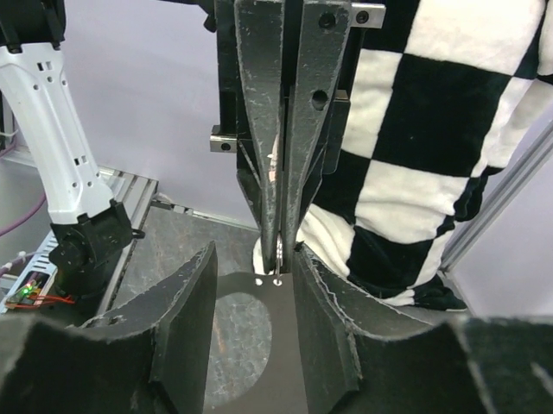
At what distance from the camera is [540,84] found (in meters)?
0.528

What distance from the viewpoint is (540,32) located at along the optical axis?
469mm

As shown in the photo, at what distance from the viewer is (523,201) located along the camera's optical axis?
79.6 centimetres

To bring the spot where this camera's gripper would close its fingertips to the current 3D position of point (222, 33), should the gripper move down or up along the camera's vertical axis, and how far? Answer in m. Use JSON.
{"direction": "up", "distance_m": 0.100}

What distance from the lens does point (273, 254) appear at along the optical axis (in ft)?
0.559

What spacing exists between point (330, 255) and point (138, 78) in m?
0.468

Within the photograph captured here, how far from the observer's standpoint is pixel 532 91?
0.538m

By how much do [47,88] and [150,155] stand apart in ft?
1.260

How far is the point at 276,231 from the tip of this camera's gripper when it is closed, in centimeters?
2.5

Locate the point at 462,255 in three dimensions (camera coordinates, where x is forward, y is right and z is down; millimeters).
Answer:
(908, 442, 116)

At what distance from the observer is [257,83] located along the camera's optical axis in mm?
169

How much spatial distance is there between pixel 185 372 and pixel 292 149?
0.114m

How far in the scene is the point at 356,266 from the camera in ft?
2.126

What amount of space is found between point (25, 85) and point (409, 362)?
439mm

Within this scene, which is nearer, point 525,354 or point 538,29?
point 525,354

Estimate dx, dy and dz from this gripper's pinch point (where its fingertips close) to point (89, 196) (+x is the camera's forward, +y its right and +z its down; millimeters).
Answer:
(278, -211, -30)

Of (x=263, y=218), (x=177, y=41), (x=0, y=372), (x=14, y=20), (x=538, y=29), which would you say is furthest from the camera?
(x=177, y=41)

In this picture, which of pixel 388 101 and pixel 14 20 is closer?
pixel 14 20

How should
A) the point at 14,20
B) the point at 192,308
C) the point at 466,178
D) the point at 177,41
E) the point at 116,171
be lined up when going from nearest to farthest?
the point at 192,308, the point at 14,20, the point at 466,178, the point at 177,41, the point at 116,171

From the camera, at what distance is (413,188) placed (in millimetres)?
564

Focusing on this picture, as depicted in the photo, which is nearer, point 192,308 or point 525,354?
point 525,354

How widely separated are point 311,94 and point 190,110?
58.1cm

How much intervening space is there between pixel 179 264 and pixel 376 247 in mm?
333

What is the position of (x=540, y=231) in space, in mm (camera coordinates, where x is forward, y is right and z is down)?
(744, 510, 48)

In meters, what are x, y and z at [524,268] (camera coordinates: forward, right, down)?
(0.755, 0.487, 0.122)

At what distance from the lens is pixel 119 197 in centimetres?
71.0

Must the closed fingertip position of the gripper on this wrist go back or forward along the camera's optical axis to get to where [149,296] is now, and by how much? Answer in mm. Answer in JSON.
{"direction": "back", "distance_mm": 59}
